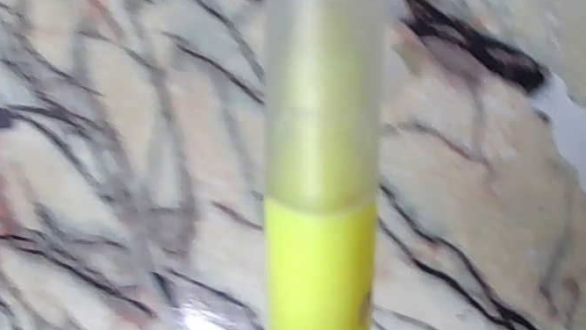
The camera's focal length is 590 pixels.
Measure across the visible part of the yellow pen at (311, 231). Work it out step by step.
Physical size ≈ 1.4 cm
Endpoints: (266, 231), (374, 231)
Apparent size = 374 − 266 = 108 px
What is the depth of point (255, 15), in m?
0.234
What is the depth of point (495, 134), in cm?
19.6
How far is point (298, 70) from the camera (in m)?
0.068
